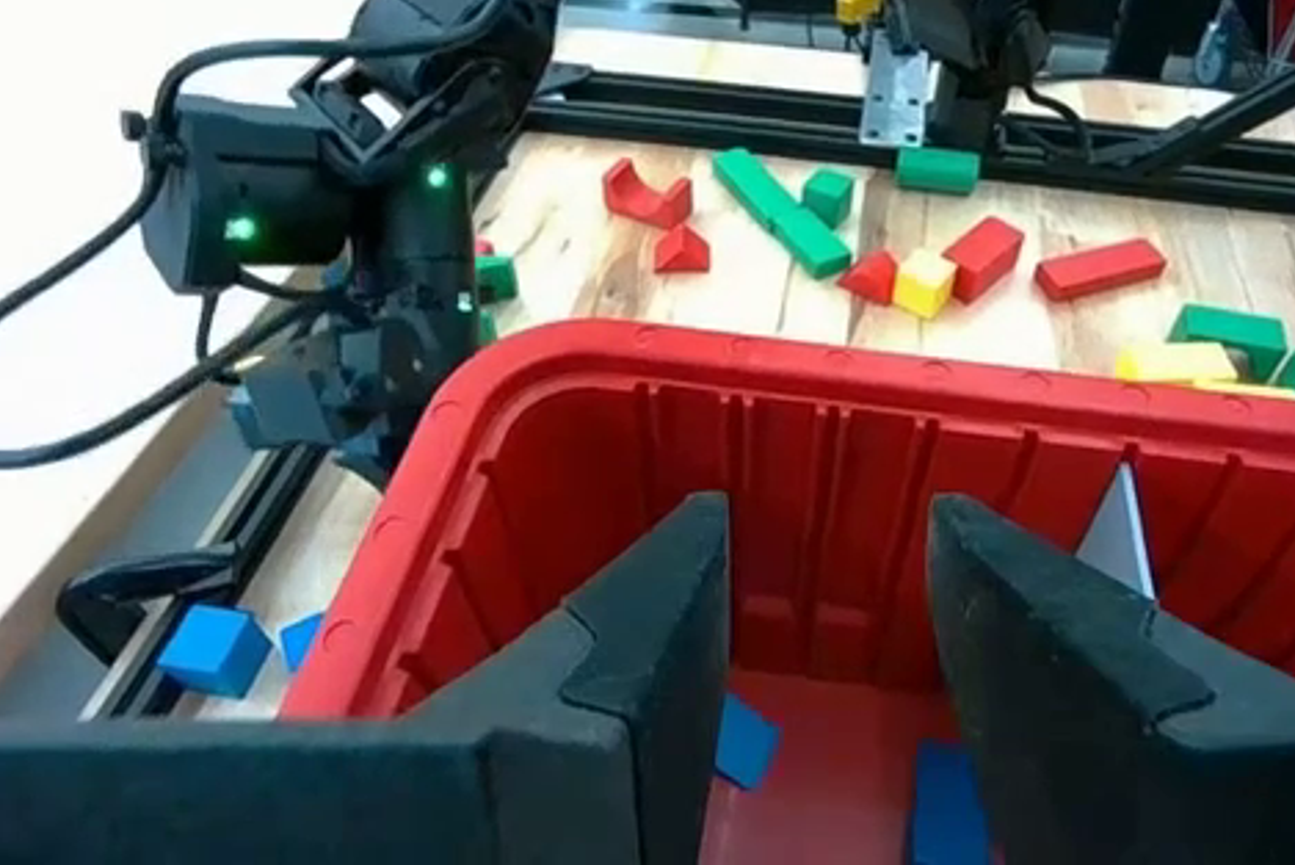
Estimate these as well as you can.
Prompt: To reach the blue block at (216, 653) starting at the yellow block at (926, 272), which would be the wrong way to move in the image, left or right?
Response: Right.

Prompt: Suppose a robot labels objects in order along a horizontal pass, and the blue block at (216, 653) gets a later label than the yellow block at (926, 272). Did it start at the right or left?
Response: Right.

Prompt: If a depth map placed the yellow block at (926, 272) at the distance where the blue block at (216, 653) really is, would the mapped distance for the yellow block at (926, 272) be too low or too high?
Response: Too low.

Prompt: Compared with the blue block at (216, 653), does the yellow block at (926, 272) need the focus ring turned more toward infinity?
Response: Yes.

